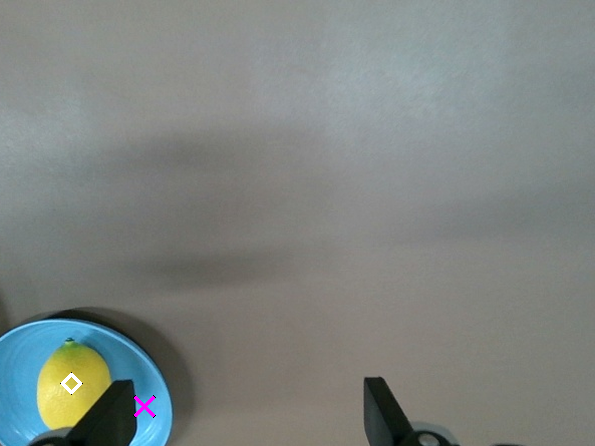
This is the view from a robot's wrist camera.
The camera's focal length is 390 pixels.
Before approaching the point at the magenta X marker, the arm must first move 12.4 centimetres left and 14.0 centimetres down.
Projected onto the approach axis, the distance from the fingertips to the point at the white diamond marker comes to 17.8 centimetres.
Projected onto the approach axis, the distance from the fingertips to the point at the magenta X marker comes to 22.7 centimetres.
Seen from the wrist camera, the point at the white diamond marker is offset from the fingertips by 17.3 centimetres left.
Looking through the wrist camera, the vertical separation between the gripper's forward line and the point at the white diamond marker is 9.0 centimetres down.
